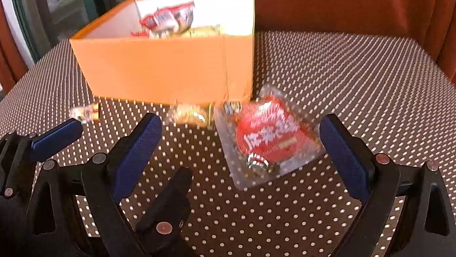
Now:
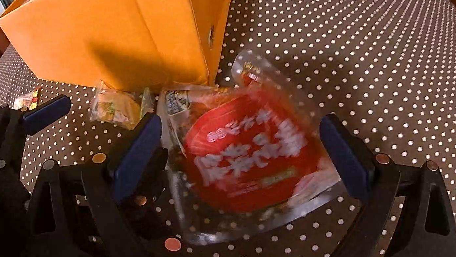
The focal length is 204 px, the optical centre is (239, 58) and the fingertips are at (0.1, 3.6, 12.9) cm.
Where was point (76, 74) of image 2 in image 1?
[145, 93]
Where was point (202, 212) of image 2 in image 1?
[252, 164]
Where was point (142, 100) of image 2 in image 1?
[207, 109]
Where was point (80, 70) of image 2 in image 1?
[151, 90]
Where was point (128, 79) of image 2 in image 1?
[197, 96]
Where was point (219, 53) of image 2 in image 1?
[251, 84]
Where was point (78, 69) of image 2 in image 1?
[149, 89]
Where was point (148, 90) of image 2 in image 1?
[212, 102]
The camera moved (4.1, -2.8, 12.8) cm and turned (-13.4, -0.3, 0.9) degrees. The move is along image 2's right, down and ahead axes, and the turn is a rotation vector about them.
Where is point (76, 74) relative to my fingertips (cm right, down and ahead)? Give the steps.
Match in image 1: (145, 93)
Lens distortion: too large to triangulate
Depth by eye ≈ 16.2 cm
Right of the camera ≈ -17.1 cm
Down from the camera ≈ 1.7 cm
From the fingertips = (right, down, depth) - fingertips = (-17.1, 1.7, 16.2) - (0.1, 3.6, 12.9) = (-17.2, -1.9, 3.3) cm
Between the fingers? no
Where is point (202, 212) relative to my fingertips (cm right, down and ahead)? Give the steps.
Match in image 1: (252, 164)
Lens distortion: too large to triangulate
Depth by eye ≈ 10.4 cm
Right of the camera ≈ -2.4 cm
Down from the camera ≈ 10.2 cm
From the fingertips = (right, down, depth) - fingertips = (-2.4, 10.2, 10.4) - (0.1, 3.6, 12.9) = (-2.5, 6.6, -2.5) cm
Between the fingers? no
